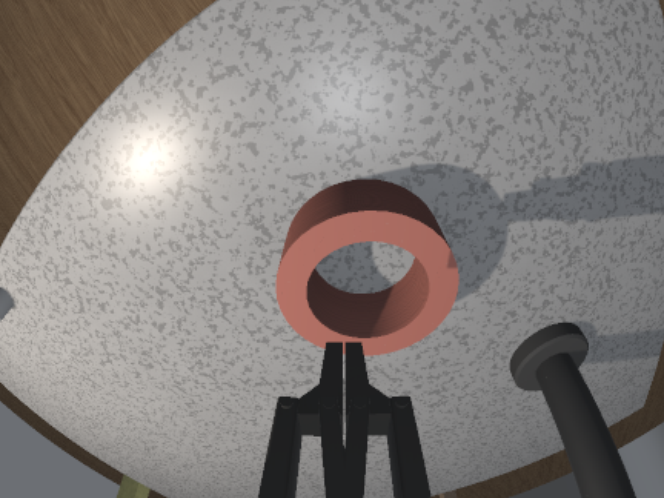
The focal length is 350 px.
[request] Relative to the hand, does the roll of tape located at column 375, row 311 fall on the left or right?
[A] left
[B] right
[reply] B
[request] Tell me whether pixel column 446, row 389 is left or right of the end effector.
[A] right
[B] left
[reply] A
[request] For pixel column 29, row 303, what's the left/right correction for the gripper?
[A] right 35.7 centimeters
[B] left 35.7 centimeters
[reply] B
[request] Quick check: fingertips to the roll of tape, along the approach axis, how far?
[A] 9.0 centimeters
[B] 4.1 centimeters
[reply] A
